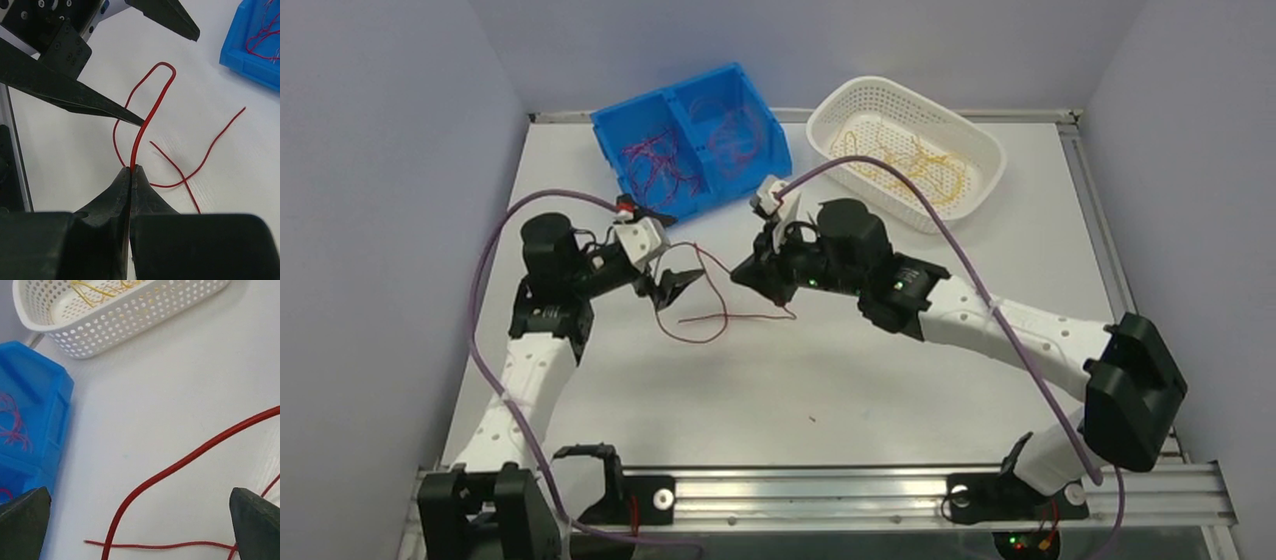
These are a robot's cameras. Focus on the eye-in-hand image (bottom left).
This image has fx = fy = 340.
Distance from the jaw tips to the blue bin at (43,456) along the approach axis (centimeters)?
The blue bin at (43,456) is 16.4 centimeters ahead.
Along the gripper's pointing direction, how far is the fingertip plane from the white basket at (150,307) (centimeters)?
About 38.3 centimeters.
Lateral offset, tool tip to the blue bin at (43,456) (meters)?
That's 0.120 meters left.
